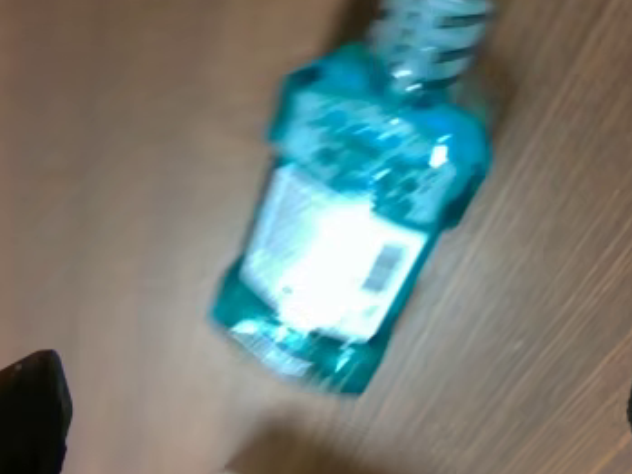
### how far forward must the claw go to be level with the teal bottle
9.9 cm

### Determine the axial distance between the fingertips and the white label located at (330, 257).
10.5 cm

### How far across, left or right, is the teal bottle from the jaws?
right by 0.4 cm

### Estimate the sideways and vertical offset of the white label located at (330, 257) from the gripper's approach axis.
left by 1.2 cm / down by 4.5 cm

